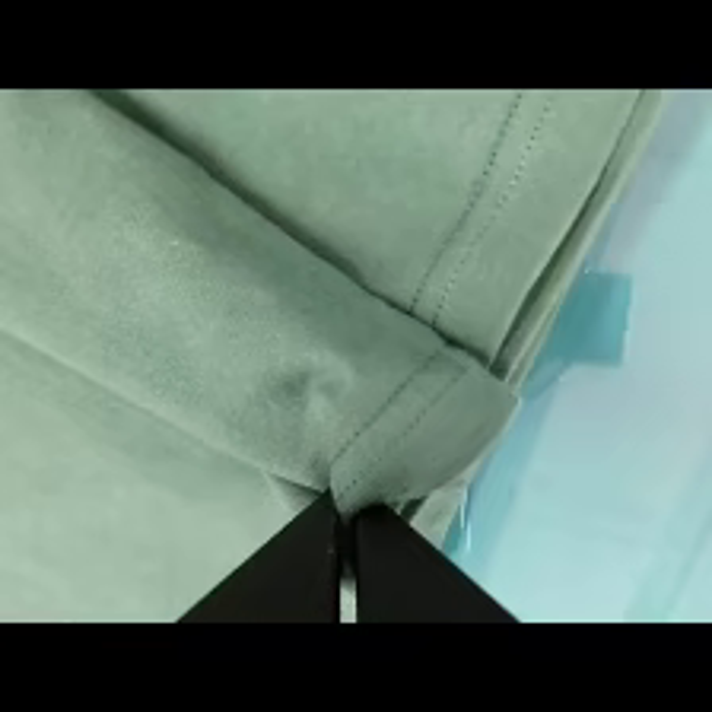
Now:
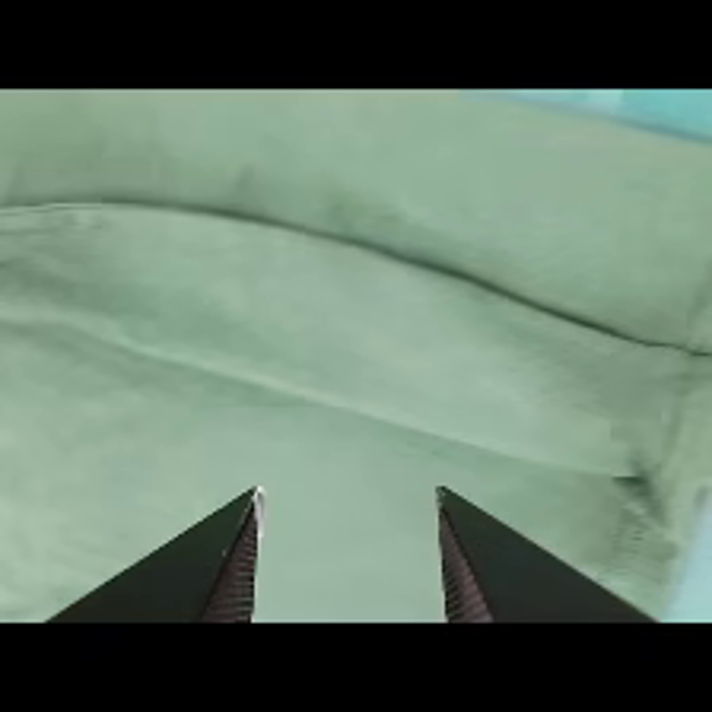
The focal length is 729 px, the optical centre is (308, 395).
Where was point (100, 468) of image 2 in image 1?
out of view
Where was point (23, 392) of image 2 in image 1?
out of view
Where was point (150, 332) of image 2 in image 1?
out of view
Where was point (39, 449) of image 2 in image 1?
out of view
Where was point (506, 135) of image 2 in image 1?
out of view
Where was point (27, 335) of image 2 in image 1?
out of view
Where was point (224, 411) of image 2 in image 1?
out of view
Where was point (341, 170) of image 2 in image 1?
out of view
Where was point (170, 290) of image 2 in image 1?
out of view
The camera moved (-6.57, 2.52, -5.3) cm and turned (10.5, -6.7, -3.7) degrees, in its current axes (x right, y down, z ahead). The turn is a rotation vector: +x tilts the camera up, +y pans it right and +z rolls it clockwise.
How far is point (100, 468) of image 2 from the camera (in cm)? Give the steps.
Same point in image 1: out of view, so can't triangulate
Depth by eye ≈ 33.6 cm
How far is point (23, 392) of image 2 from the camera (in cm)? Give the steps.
Same point in image 1: out of view, so can't triangulate
Depth by eye ≈ 33.8 cm
